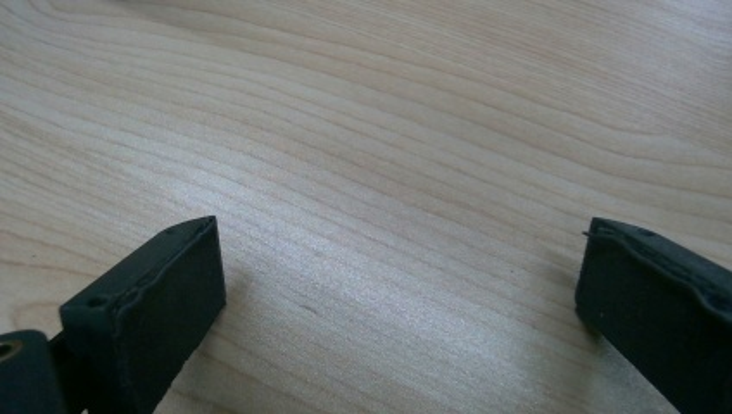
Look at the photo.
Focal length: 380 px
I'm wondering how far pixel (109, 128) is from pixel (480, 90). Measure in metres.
0.136
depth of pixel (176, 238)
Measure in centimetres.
7.5
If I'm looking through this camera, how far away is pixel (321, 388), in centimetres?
9.7
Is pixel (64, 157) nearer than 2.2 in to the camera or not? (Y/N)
N.
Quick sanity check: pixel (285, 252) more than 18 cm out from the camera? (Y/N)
N.
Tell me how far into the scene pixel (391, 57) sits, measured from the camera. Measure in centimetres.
14.7
